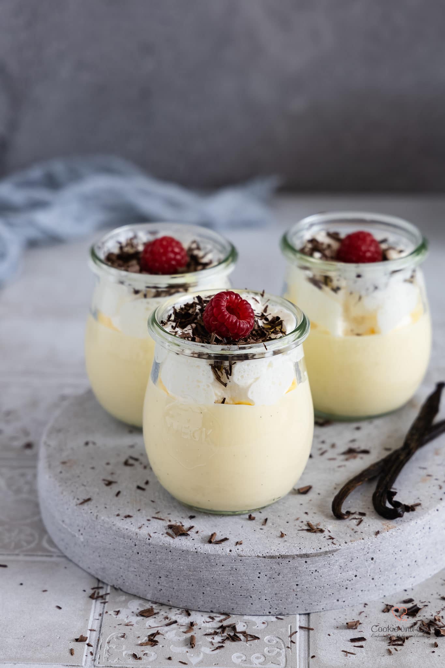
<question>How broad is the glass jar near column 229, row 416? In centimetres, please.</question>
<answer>7.3</answer>
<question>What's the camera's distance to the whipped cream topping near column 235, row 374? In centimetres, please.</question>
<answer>49.0</answer>
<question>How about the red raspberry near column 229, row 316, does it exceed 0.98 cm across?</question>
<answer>Yes.</answer>
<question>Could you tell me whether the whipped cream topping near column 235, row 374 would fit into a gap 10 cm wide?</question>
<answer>Yes.</answer>
